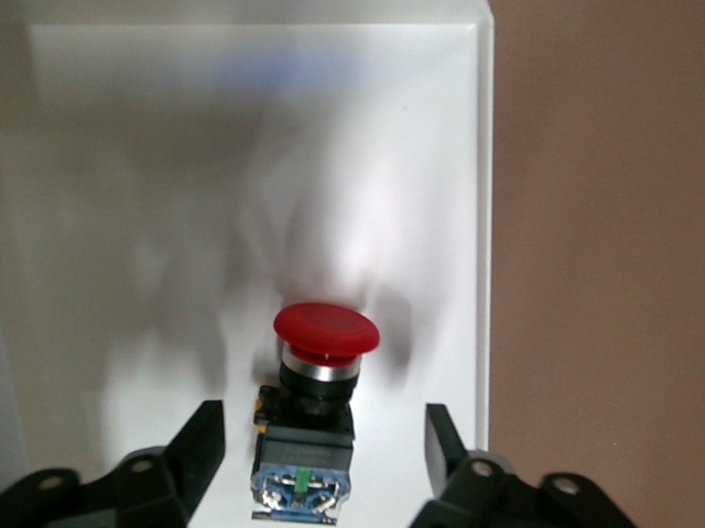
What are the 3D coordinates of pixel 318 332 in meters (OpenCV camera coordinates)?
(-0.013, 0.023, 0.148)

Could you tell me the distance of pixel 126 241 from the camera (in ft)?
0.536

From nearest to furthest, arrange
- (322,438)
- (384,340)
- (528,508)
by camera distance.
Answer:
(528,508) < (322,438) < (384,340)

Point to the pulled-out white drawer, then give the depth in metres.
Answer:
[164, 164], 0.161 metres

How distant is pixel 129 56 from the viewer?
15.4 cm

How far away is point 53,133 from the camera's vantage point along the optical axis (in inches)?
6.10

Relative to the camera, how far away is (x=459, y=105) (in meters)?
0.168

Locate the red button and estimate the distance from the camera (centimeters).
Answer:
[326, 330], 15.0 centimeters

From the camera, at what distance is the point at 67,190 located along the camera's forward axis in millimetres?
158

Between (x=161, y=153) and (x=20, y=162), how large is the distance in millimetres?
50

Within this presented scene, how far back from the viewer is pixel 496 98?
0.888 ft

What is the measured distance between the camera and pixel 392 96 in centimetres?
16.5

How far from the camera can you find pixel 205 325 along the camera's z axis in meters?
0.171

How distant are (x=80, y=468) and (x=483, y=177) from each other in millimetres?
205

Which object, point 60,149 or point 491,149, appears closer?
point 60,149

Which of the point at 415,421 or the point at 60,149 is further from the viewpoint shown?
the point at 415,421

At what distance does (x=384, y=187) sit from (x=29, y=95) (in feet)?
0.440

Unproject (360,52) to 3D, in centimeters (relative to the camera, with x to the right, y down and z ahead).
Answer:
(0.2, -8.1, 16.1)

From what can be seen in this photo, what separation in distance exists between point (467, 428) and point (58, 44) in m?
0.222
